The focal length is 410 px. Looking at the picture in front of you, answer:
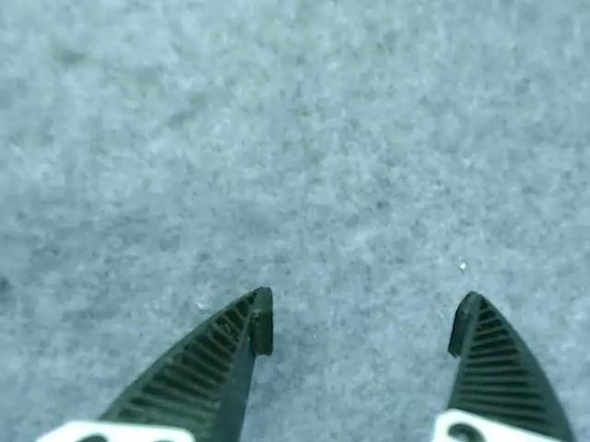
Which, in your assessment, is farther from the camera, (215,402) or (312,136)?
(312,136)

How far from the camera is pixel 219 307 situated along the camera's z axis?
0.129 meters

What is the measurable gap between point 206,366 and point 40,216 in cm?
7.4

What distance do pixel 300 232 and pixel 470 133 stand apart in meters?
0.065

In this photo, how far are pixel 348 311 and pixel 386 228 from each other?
29mm

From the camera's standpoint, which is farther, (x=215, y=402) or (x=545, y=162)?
(x=545, y=162)

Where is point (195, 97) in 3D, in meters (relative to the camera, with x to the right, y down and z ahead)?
(-0.034, -0.039, 0.130)

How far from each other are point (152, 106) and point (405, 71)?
81 mm

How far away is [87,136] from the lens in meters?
0.126

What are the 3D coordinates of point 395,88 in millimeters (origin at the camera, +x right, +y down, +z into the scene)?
(30, -43, 136)

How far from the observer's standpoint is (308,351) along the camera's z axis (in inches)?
5.17

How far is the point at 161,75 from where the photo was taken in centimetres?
12.9

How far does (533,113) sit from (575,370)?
3.41 inches

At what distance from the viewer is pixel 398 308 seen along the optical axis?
134mm

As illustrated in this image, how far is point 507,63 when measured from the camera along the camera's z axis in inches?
5.47

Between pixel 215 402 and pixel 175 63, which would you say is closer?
pixel 215 402

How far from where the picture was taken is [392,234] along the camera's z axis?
0.134 metres

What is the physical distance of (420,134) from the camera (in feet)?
0.446

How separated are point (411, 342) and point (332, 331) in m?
0.026

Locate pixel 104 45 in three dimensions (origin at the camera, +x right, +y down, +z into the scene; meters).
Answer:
(-0.062, -0.054, 0.128)

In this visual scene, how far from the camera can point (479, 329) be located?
0.105 meters
